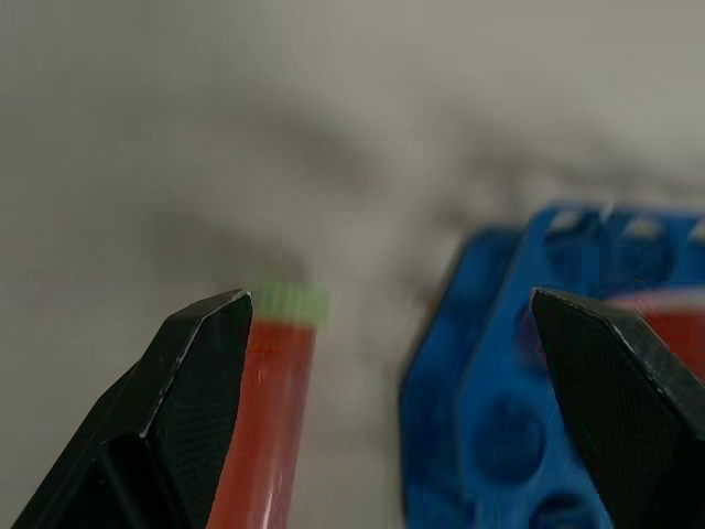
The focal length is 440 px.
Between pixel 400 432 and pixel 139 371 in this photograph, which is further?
pixel 400 432

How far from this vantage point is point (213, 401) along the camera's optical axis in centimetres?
7.4

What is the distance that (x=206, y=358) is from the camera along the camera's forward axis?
0.073m

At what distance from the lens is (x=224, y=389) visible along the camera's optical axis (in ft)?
0.263

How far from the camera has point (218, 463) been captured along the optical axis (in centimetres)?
7.4

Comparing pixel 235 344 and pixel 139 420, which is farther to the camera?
pixel 235 344

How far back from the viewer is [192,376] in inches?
2.66

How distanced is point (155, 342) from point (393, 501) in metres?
0.128

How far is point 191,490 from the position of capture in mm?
64

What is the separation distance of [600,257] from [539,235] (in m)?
0.027

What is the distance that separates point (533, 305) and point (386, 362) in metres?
0.077

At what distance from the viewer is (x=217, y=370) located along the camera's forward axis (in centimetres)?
7.8

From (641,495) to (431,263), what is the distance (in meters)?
0.116

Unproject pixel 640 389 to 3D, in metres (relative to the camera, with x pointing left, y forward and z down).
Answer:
(-0.043, 0.064, 0.019)

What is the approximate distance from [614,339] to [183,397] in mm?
69

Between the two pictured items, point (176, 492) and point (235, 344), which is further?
point (235, 344)

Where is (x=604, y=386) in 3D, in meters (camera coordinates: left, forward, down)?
(-0.042, 0.073, 0.020)

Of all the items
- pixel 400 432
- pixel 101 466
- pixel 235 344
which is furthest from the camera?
pixel 400 432

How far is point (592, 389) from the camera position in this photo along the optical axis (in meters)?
0.076

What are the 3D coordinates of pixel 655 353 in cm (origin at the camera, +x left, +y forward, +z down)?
(-4.7, 6.7, 1.4)

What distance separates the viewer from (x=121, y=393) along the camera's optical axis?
0.201 feet

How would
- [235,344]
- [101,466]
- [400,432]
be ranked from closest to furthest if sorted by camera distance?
[101,466]
[235,344]
[400,432]
